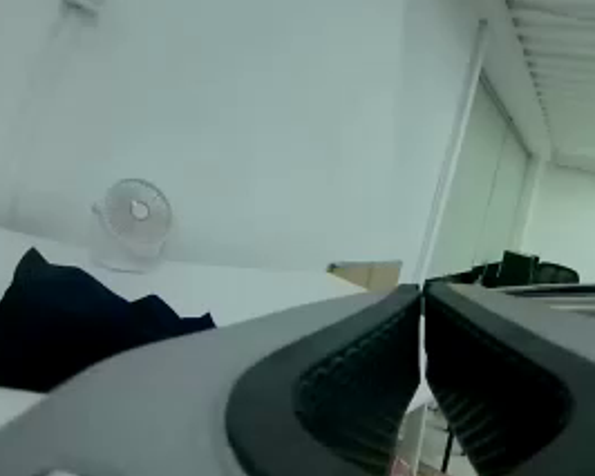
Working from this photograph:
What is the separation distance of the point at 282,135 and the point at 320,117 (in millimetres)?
178

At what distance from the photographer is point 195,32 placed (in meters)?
0.78

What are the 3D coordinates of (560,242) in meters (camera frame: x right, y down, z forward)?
(3.683, 0.320, 4.024)

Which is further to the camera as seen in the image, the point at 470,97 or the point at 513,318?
the point at 470,97

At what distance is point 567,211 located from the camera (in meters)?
3.96

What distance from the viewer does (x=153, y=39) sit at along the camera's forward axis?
2.399 feet

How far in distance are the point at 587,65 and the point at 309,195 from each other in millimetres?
2803

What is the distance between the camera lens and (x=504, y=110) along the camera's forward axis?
10.155 feet

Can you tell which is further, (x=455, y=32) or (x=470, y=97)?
(x=470, y=97)

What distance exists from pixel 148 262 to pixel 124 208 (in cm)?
12.6

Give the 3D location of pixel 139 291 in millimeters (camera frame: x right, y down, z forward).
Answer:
(-288, 106, 668)

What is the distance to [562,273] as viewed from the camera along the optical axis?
1.86m

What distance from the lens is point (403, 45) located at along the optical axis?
4.349ft

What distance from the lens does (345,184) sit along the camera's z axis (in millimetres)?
1367

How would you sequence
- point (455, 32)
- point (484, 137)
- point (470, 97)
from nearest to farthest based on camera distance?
point (455, 32), point (470, 97), point (484, 137)

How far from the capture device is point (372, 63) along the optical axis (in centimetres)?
123.4

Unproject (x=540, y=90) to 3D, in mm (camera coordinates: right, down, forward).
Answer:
(2554, -1483, 2727)

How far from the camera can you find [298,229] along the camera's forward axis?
4.151ft

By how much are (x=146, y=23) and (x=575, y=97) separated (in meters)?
3.81

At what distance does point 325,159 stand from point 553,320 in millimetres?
1218

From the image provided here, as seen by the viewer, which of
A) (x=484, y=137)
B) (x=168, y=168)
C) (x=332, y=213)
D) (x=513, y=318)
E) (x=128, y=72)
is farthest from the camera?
(x=484, y=137)

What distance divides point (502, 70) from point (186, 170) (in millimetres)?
2818

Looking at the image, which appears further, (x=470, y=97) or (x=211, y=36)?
(x=470, y=97)
